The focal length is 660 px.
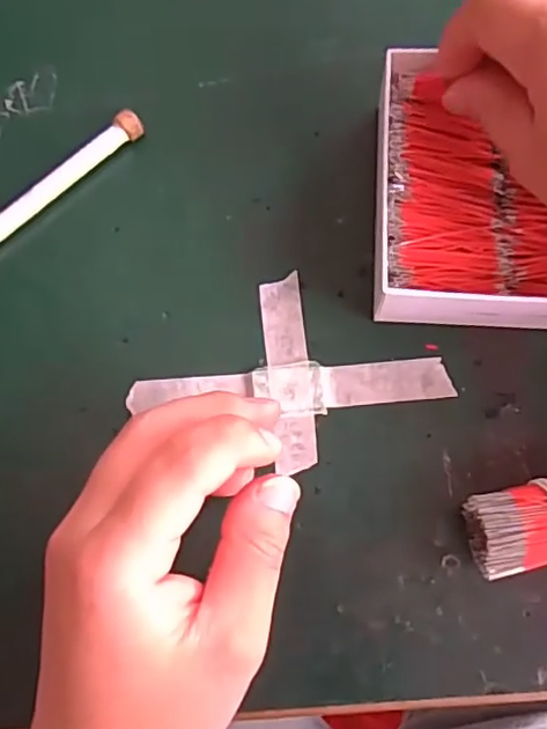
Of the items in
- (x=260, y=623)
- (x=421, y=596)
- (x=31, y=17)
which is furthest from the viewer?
(x=31, y=17)

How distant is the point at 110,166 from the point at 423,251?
0.508 ft

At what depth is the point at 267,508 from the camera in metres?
0.234

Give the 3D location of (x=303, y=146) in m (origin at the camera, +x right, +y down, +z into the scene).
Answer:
(0.015, -0.105, 0.314)

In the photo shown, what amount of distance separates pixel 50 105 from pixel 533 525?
29.4 cm

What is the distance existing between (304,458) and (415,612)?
0.077 metres

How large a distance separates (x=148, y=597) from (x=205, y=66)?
253 millimetres

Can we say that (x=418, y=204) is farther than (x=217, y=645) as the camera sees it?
Yes

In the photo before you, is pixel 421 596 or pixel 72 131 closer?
pixel 421 596

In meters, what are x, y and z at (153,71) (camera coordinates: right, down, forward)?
(-0.060, -0.147, 0.329)

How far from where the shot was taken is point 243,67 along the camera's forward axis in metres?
0.327

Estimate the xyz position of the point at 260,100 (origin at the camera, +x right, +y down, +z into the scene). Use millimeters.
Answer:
(-6, -130, 322)

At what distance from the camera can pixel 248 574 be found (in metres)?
0.224

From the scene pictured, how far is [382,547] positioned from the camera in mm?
272

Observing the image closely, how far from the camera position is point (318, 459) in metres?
0.283

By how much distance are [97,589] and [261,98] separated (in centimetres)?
23.7

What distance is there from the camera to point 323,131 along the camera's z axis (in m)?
0.315

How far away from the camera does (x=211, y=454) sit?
0.212 m

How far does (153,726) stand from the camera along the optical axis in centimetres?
20.5

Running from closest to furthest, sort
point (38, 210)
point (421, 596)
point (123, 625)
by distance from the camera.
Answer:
point (123, 625)
point (421, 596)
point (38, 210)

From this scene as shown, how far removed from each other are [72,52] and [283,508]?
256 millimetres

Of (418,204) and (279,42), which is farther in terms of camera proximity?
(279,42)

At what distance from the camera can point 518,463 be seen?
278 mm
